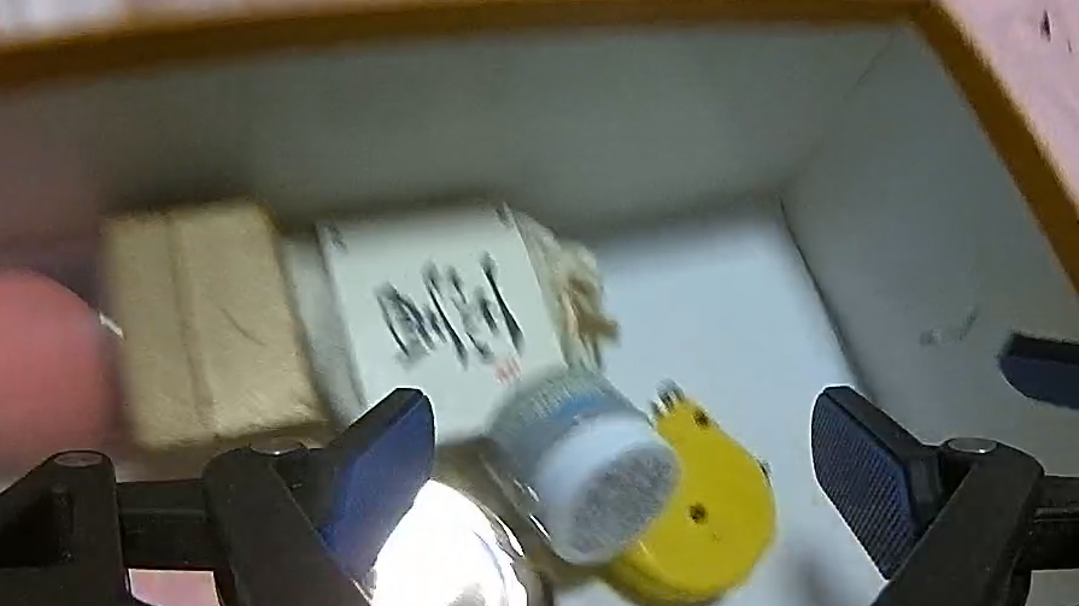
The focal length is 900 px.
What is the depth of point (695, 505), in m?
0.241
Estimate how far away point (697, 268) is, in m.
0.309
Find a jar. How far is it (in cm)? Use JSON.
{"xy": [590, 456], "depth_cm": 20.3}
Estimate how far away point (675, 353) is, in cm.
28.8
